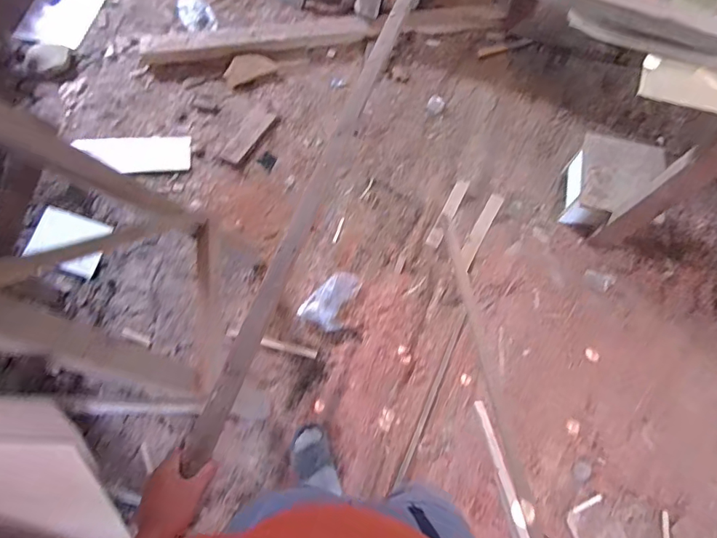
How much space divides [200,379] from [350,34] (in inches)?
58.06

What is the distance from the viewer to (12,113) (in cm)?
82.1

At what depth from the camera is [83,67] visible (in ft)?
5.988

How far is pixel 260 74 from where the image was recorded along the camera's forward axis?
1.871 meters

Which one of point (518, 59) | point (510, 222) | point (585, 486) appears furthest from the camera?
point (518, 59)

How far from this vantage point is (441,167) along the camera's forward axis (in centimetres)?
175.6

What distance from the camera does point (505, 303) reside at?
1.580m

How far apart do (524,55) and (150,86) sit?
4.979 ft

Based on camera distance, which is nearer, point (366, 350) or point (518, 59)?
point (366, 350)

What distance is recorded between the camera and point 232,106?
6.009 feet

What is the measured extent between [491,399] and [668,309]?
0.700 metres

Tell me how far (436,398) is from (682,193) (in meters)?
0.895

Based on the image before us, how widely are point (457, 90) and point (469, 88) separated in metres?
0.050

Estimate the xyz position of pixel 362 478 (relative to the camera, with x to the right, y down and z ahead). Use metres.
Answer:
(0.012, 0.630, 1.382)

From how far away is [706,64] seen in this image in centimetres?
105.2

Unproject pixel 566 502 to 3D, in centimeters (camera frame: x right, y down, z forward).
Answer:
(62.5, 70.3, 138.4)

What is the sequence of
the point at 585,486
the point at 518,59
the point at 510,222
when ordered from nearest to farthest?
the point at 585,486 < the point at 510,222 < the point at 518,59

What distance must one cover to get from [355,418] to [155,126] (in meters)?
1.323

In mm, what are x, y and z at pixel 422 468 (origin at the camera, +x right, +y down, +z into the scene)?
(193, 605, 1394)

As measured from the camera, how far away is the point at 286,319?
1.546 metres

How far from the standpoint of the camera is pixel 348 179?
1.734m

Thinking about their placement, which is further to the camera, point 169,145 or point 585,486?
point 169,145

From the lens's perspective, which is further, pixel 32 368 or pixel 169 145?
pixel 169 145
